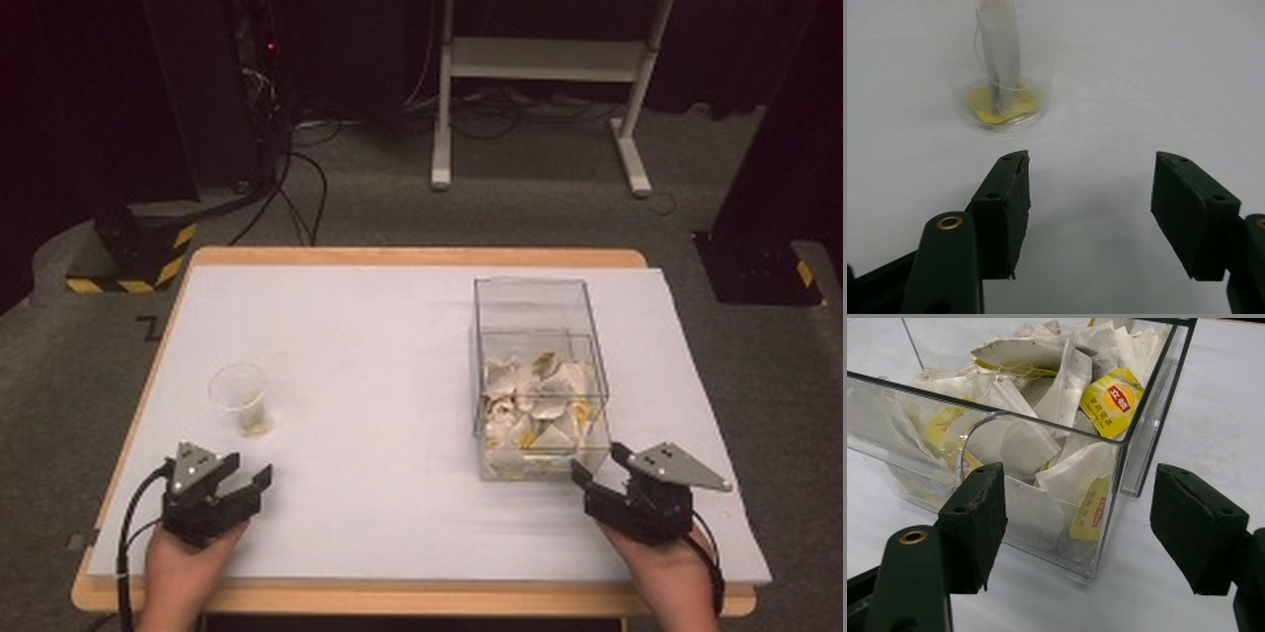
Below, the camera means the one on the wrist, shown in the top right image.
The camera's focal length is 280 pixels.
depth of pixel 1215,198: 7 centimetres
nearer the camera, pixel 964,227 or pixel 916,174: pixel 964,227
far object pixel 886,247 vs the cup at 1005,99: the cup at 1005,99
